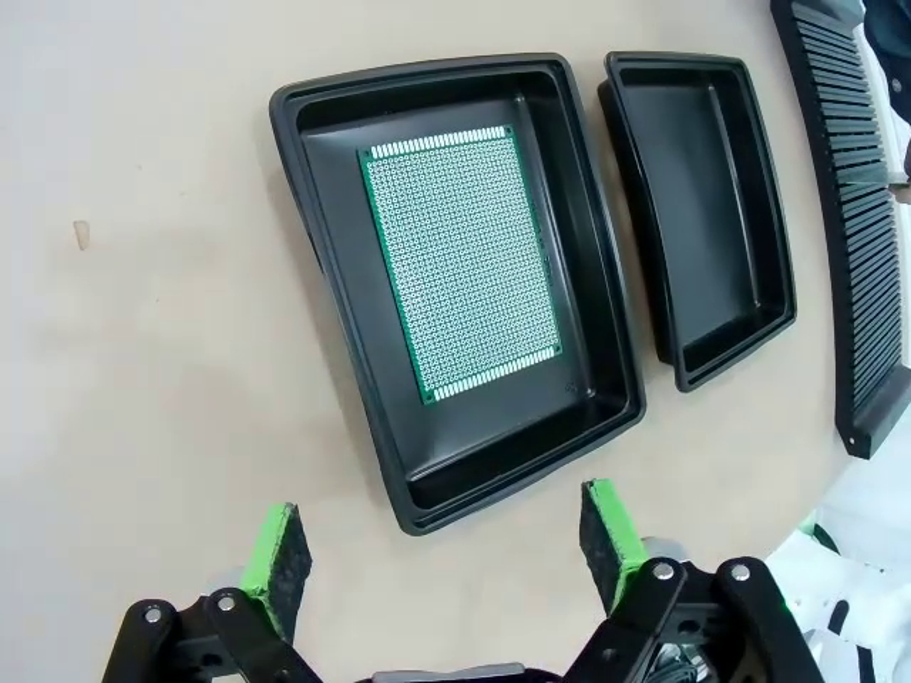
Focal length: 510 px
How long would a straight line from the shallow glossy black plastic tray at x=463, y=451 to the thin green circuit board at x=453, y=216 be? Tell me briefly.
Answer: About 10.9 centimeters apart.
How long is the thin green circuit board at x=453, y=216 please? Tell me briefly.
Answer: My estimate is 11.6 centimeters.
